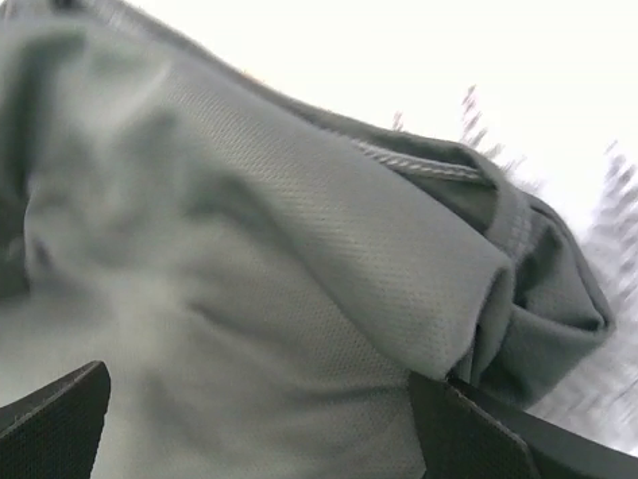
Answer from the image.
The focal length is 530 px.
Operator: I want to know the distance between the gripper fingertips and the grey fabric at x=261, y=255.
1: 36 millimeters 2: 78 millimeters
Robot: 1
